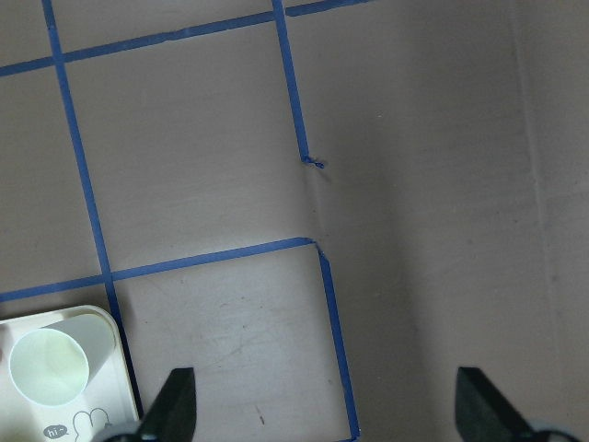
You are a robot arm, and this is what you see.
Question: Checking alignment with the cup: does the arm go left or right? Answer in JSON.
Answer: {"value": "left"}

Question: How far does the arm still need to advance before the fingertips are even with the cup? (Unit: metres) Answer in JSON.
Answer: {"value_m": 0.272}

